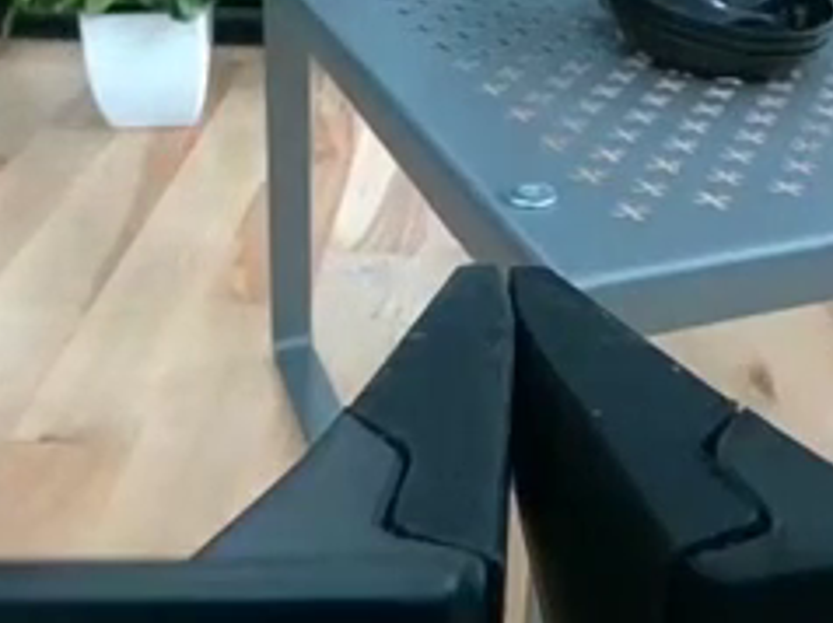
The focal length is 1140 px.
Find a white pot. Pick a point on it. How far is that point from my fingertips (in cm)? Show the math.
Where the fingertips would meet: pixel (533, 336), depth ≈ 10.9 cm
White pot: pixel (141, 47), depth ≈ 56.8 cm
Forward = object depth − fingertip depth = 56.8 − 10.9 = 45.9 cm
Right of the fingertips ≈ -15.1 cm
Down from the fingertips ≈ -6.6 cm
Total distance = √(forward² + right² + down²) = √(45.9² + (-15.1)² + (-6.6)²) = 48.8 cm
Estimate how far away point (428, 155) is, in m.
0.222
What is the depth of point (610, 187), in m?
0.203
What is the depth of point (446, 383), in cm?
7.9
